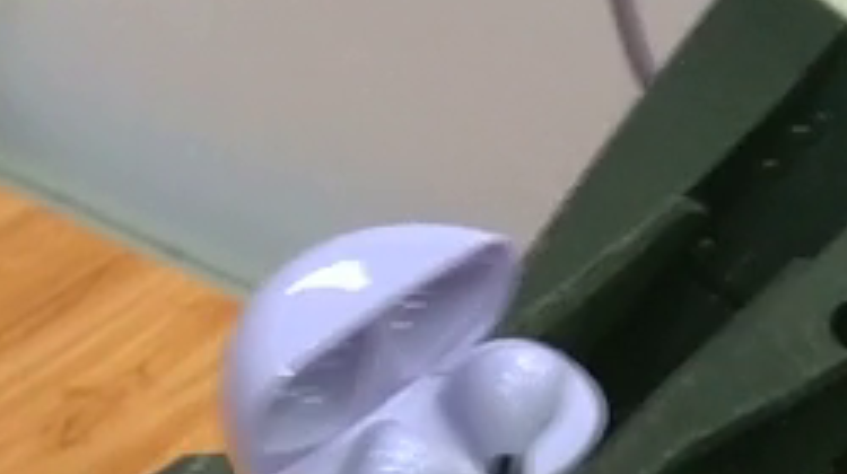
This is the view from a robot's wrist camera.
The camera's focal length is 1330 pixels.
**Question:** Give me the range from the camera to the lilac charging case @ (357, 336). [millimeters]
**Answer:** About 155 millimeters

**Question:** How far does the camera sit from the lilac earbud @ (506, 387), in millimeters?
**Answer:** About 162 millimeters

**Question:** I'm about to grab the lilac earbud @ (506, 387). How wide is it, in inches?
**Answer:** About 0.5 inches

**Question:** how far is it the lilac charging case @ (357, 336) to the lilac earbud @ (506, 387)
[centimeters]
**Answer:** About 2.0 centimeters

